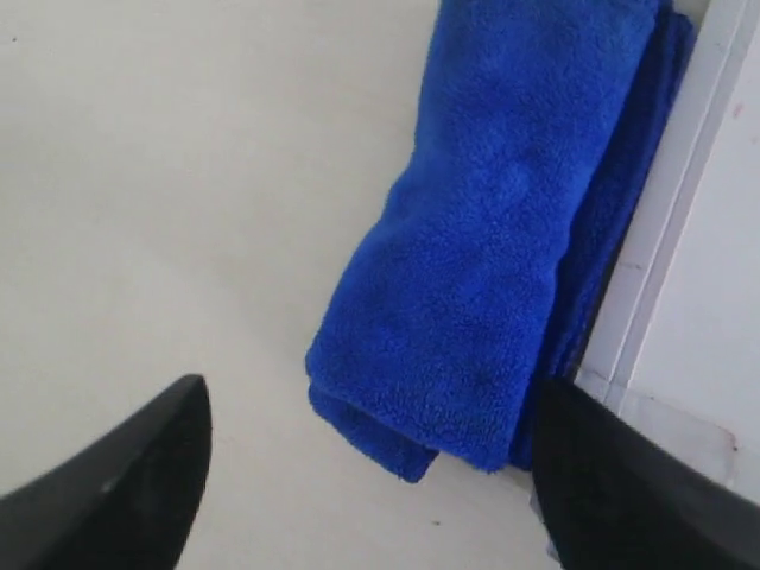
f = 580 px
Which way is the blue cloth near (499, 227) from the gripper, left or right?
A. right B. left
A
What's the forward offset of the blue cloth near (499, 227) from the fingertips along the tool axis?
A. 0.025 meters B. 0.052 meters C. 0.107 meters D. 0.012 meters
B
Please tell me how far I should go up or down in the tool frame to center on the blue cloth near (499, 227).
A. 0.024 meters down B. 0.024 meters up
B
